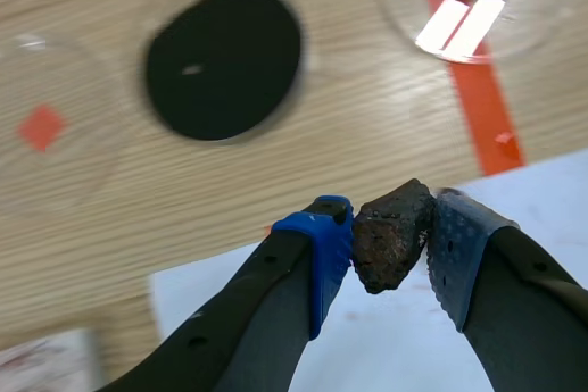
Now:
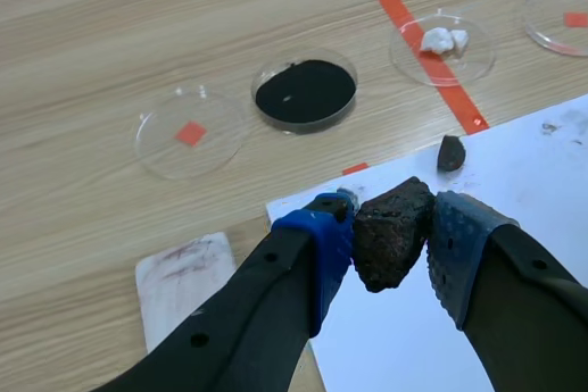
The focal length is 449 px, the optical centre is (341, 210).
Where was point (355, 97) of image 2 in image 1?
[301, 75]
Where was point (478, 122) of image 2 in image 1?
[508, 150]
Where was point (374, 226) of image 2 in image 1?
moved
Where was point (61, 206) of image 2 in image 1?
out of view
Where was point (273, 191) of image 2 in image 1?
[164, 252]
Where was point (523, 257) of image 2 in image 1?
on the gripper
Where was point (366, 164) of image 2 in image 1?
hidden
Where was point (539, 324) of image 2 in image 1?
on the gripper
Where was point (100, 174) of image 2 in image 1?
out of view
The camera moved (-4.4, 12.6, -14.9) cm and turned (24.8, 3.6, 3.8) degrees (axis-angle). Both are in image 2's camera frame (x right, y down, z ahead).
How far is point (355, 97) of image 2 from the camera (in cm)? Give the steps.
In image 1: (301, 75)
Lens distortion: small
Corrected for the turn = (301, 75) rotated by (-24.8, -3.6, -3.8) degrees = (271, 277)
Disparity in y = 277 - 97 = 180 px
Pixels from centre = 277 - 210 = 67 px
Depth = (focal length × move down - pixels from centre × move ahead) / disparity = (449 × 12.6 - 67 × (-14.9)) / 180 = (5657.4 - (-998.3)) / 180 = 6655.7 / 180 = 37.0 cm
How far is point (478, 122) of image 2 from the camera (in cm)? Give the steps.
In image 1: (508, 150)
Lens distortion: small
Corrected for the turn = (508, 150) rotated by (-24.8, -3.6, -3.8) degrees = (483, 338)
Disparity in y = 338 - 122 = 216 px
Pixels from centre = 338 - 210 = 128 px
Depth = (focal length × move down - pixels from centre × move ahead) / disparity = (449 × 12.6 - 128 × (-14.9)) / 216 = (5657.4 - (-1907.2)) / 216 = 7564.6 / 216 = 35.0 cm
